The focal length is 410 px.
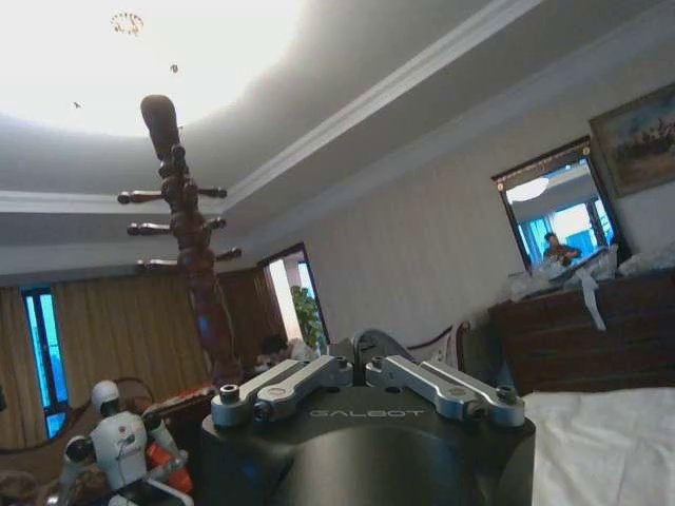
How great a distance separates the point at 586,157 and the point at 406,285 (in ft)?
6.25

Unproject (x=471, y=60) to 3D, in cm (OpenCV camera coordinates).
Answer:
(92.5, -129.7, 271.7)

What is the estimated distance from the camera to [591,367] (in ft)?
8.90

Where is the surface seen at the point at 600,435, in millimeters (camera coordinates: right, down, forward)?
(755, 508, 1149)

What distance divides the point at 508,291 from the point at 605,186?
1.03 m

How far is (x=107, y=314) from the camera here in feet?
15.60

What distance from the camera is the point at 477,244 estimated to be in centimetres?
365.5

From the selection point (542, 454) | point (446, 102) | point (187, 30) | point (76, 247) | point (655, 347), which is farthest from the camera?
point (76, 247)

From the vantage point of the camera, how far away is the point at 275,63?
7.700 ft

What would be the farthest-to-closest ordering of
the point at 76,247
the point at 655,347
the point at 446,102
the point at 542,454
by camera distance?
the point at 76,247
the point at 446,102
the point at 655,347
the point at 542,454

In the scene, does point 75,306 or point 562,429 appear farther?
point 75,306

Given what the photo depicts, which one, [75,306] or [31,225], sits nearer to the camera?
[31,225]

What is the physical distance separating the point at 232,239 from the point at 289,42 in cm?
357.0

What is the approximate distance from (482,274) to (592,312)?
3.561 feet

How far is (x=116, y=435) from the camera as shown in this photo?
2.32 meters

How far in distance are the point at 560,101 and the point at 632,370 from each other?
2003 millimetres

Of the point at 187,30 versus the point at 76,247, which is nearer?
the point at 187,30

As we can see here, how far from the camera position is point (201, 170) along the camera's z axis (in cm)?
348.9

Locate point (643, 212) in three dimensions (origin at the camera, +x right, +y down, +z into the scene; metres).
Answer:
(2.183, -0.305, 2.863)

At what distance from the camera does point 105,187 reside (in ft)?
10.76

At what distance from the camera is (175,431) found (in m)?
2.98

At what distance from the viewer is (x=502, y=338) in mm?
3088

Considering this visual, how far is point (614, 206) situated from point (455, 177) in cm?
126.4
